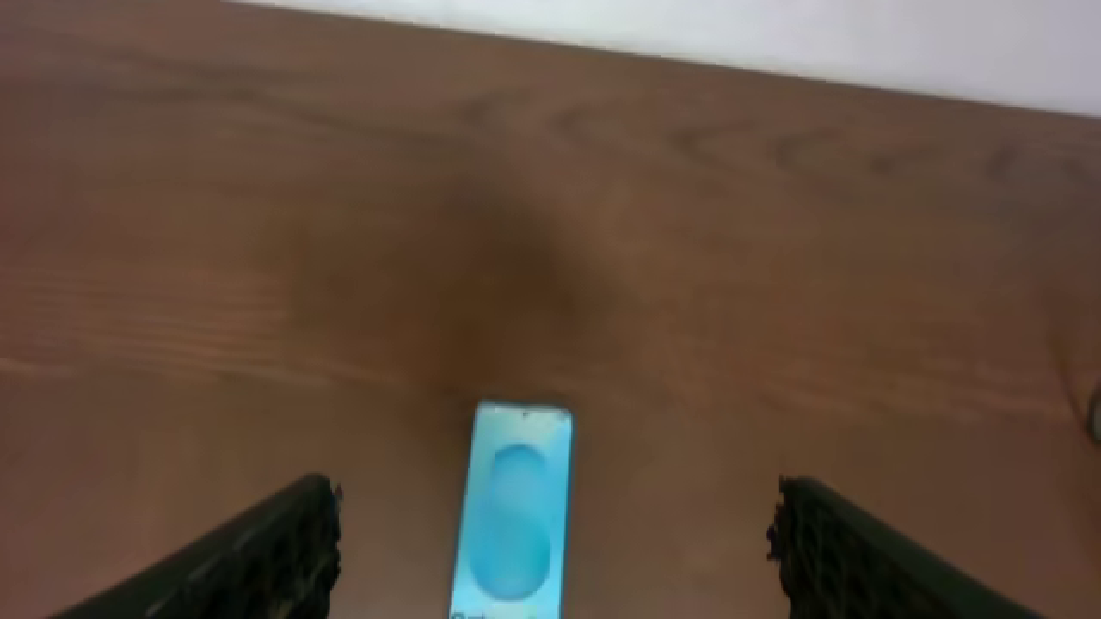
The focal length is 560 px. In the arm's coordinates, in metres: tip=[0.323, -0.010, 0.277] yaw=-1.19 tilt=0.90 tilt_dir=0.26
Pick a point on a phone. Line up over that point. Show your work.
Phone: at (510, 561)
Where the gripper would land: (480, 549)
Offset right in the image ≈ 0.019 m
Offset up in the image ≈ -0.007 m
Image right, in the arm's axes = (cos(yaw), sin(yaw)) = (cos(-1.19), sin(-1.19)) = (0.372, -0.928)
Image up, in the arm's axes = (-sin(yaw), cos(yaw)) = (0.928, 0.372)
Move = offset right · image right + offset up · image up = 0.019 · (0.372, -0.928) + (-0.007) · (0.928, 0.372) = (0.001, -0.020) m
Target = tip + move = (0.323, -0.010) + (0.001, -0.020) = (0.324, -0.030) m
Length of the move = √(0.001² + (-0.020)²) = 0.02002 m
Lined up before the move (within 0.02 m)? 0.02002 ≥ 0.02, so no
